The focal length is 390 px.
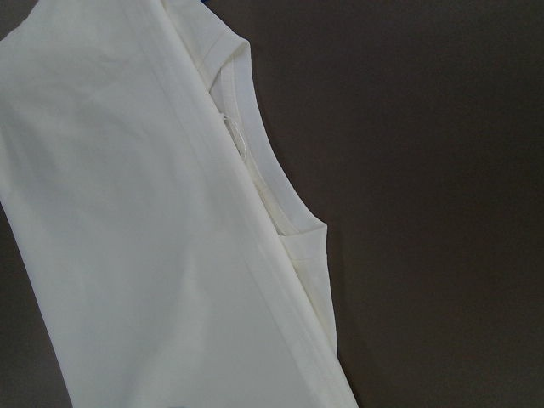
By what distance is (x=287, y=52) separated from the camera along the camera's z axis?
1.028 feet

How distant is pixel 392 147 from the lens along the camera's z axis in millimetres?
286

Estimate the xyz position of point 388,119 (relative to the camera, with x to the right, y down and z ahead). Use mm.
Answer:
(84, -61, 286)

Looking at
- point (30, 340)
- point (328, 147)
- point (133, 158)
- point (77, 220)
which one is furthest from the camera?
point (30, 340)

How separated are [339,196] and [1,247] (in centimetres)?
39.6

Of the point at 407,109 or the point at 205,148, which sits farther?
the point at 205,148

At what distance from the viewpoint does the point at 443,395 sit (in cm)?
27.7

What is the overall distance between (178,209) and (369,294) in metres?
0.18

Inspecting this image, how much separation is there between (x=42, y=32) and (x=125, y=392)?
37.7 cm

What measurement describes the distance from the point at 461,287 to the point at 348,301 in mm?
79

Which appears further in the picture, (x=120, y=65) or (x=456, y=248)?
(x=120, y=65)

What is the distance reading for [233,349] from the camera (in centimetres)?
33.7

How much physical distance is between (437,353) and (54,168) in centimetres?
39.5

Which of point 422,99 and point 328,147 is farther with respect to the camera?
point 328,147

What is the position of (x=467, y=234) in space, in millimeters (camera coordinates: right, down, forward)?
(133, 21, 268)

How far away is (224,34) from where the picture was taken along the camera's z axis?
328 mm

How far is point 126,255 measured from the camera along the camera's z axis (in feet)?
1.24

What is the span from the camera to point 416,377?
0.28 meters

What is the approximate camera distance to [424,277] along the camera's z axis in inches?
11.00

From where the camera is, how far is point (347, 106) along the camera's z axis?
29.7 centimetres

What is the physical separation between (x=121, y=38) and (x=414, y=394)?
39.3 cm

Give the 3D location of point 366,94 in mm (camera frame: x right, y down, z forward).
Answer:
(69, -80, 292)

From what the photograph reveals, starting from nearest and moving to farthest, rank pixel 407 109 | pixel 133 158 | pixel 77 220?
pixel 407 109 < pixel 133 158 < pixel 77 220
